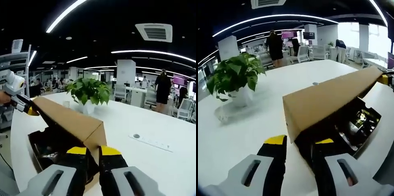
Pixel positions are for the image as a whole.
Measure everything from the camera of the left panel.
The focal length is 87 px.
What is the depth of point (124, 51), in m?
3.322
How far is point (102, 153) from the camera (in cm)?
8.9
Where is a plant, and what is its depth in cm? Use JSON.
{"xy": [89, 93], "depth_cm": 64.0}
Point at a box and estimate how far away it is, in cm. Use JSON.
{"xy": [36, 149], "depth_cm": 25.2}
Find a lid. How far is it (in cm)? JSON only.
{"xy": [68, 120], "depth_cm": 13.0}
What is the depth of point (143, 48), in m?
2.659
